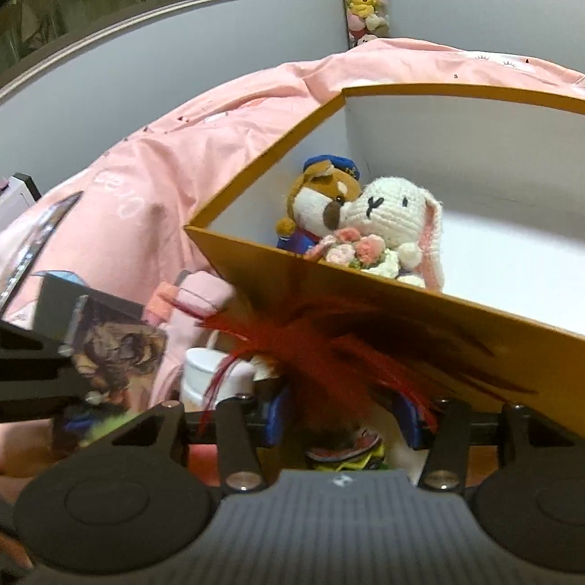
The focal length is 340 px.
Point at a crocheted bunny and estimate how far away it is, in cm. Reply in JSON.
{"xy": [395, 210], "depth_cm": 21.8}
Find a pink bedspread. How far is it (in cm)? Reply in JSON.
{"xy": [123, 240], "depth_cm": 22.7}
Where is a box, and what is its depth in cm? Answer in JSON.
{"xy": [575, 254], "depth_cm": 23.3}
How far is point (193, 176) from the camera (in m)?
0.27
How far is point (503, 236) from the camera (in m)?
0.27
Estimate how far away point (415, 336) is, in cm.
13.9
